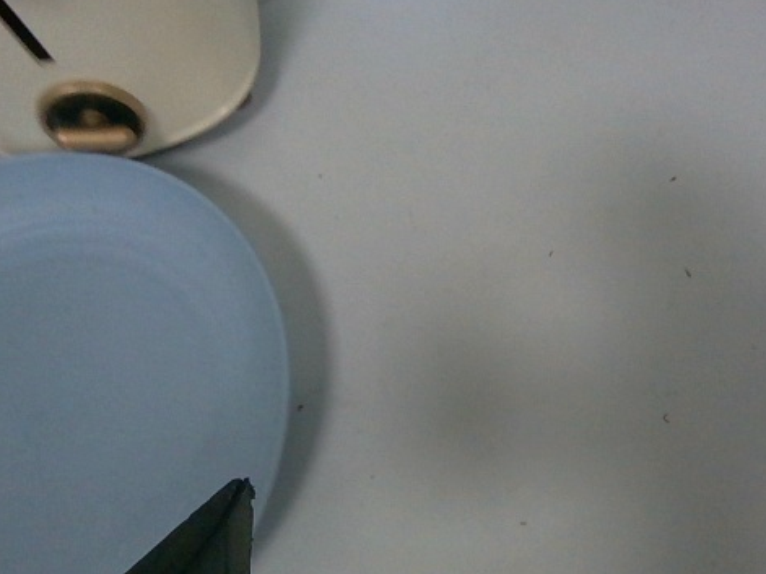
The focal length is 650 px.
gap between jaw tips and the blue plate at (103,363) in inches?
Answer:
8.7 inches
